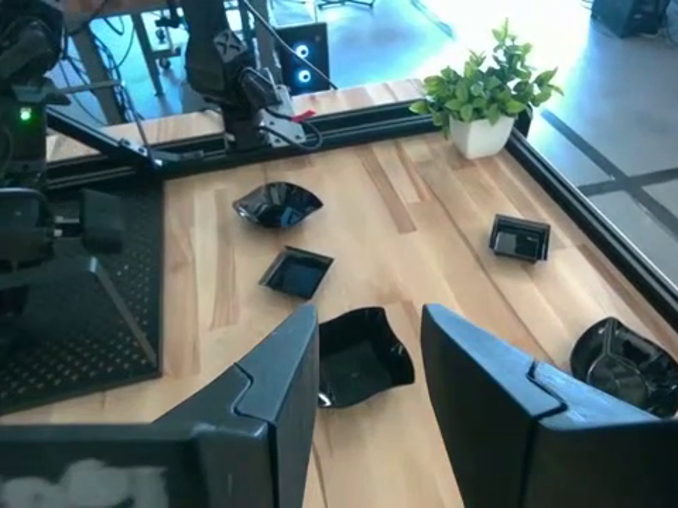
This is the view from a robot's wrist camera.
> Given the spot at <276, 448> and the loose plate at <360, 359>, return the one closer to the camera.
spot at <276, 448>
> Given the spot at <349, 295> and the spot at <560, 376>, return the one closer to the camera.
spot at <560, 376>
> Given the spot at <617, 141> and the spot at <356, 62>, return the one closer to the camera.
spot at <617, 141>
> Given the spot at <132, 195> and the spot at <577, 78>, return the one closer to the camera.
spot at <132, 195>
